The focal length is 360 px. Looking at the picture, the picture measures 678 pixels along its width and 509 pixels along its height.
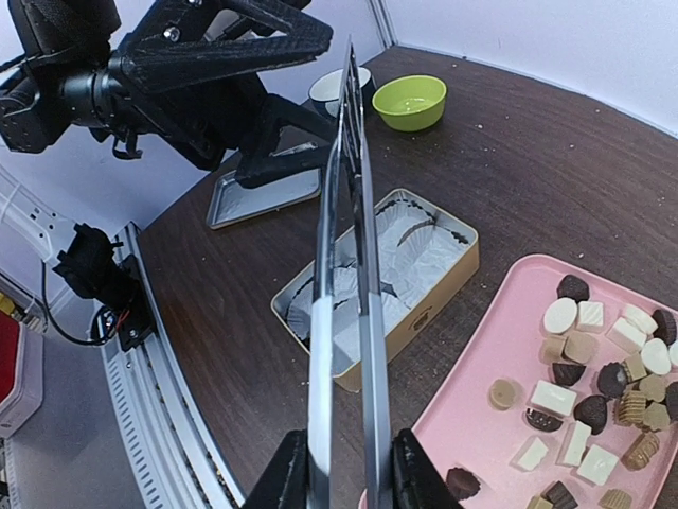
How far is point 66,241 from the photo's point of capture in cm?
37.8

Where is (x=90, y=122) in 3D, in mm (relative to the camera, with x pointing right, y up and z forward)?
(-168, 86, 186)

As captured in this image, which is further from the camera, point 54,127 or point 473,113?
point 473,113

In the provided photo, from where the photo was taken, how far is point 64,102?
0.177 m

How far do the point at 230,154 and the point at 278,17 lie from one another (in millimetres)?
586

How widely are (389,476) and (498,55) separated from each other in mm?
713

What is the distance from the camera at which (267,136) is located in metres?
0.220

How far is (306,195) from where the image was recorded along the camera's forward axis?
0.497m

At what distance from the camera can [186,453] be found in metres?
0.330

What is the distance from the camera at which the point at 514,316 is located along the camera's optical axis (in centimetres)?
30.9

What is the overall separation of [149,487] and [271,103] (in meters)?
0.419

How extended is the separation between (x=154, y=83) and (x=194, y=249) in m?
0.442

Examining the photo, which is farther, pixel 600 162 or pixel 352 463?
pixel 600 162

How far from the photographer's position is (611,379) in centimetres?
22.6

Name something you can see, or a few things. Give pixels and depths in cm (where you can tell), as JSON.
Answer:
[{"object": "green bowl", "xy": [408, 101], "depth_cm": 54.1}, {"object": "patterned mug", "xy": [335, 85]}]

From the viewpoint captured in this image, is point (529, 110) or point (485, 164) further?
point (529, 110)

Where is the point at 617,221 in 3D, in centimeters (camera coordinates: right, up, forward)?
(30.7, 3.5, 32.3)

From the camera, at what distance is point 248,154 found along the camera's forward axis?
0.220m
